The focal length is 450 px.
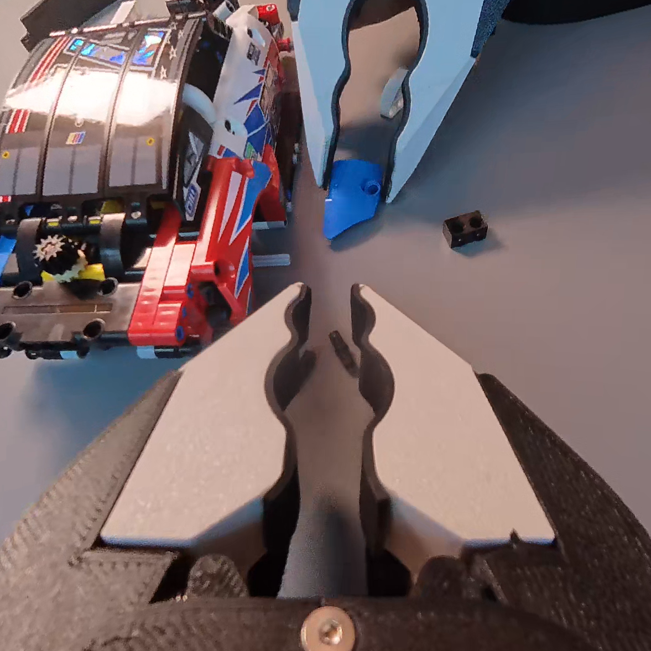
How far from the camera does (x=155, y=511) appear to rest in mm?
67

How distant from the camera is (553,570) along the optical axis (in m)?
0.060

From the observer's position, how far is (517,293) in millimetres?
179

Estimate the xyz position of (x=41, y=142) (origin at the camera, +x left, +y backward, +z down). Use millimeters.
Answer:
(102, -163, -66)

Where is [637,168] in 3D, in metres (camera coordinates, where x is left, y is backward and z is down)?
(-0.140, -0.199, -0.070)

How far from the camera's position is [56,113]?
0.166 metres

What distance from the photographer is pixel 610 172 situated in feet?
0.657

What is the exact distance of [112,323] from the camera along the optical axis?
0.470 ft

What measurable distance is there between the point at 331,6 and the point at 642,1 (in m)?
0.197

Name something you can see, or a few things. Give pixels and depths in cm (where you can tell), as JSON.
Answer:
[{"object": "black two-hole brick", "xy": [465, 228], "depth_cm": 18.8}, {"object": "small black pin", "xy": [341, 348]}]

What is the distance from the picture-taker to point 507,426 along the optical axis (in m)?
0.082

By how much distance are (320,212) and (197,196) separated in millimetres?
72

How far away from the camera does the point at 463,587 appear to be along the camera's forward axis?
0.189ft

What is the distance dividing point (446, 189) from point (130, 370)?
0.539ft

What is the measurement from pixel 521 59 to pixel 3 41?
1.215 feet
